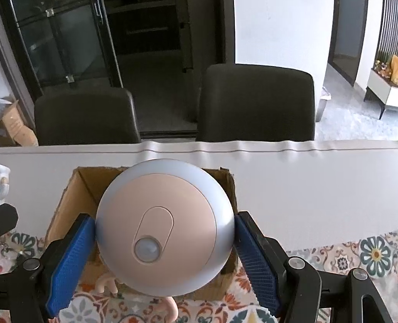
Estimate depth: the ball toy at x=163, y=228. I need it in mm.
99

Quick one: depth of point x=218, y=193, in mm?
111

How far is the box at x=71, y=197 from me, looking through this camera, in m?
0.304

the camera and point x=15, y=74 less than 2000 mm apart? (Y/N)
Y

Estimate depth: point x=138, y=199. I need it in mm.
102

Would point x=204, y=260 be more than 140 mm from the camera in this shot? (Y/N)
N

